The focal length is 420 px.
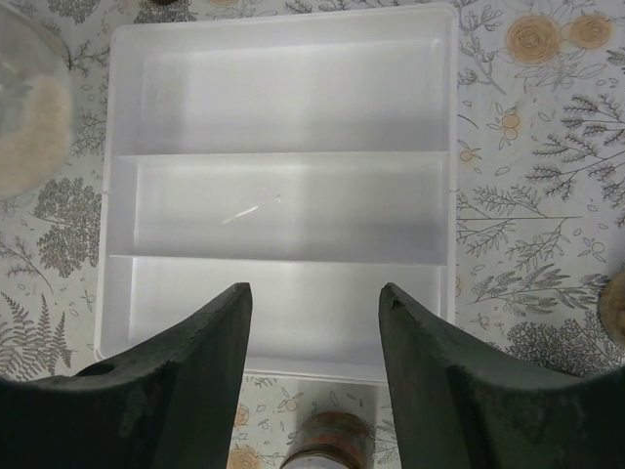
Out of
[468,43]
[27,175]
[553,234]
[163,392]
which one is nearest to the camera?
[163,392]

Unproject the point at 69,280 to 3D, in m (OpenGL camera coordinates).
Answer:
(-0.218, -0.042, -0.378)

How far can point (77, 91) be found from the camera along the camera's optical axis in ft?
1.278

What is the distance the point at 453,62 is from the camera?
294 mm

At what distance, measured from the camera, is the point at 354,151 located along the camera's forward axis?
339 mm

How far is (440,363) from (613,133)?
1.051 ft

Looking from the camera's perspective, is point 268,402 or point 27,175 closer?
point 27,175

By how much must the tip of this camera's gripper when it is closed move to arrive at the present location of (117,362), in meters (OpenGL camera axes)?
(-0.038, -0.004, 0.069)

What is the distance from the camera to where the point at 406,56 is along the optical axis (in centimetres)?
33.7

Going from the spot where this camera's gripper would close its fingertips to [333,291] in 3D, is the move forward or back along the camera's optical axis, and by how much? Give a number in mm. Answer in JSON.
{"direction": "forward", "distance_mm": 185}

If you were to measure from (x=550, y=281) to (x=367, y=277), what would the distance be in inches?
5.30

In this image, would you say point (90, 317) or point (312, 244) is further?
point (90, 317)

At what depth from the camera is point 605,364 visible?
299mm

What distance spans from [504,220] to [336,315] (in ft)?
0.484

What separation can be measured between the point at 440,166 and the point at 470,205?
3.8cm

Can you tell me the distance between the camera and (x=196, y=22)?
34.1 centimetres

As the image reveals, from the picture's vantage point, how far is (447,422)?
0.070 meters

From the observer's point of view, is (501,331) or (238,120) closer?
(501,331)

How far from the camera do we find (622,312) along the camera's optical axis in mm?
282

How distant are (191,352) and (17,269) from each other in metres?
0.392

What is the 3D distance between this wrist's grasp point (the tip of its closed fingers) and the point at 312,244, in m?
0.191

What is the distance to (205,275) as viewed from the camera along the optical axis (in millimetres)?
354

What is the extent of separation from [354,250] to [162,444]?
0.273m

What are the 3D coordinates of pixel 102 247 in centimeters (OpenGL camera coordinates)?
(-16.4, -1.0, -32.8)

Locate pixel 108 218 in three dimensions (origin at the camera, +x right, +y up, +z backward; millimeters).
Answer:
(-160, 13, -332)

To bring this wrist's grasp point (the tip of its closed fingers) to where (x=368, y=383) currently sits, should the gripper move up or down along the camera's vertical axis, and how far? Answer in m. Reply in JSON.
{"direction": "down", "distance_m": 0.089}

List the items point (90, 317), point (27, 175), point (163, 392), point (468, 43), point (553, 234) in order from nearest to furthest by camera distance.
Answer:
point (163, 392), point (27, 175), point (553, 234), point (468, 43), point (90, 317)
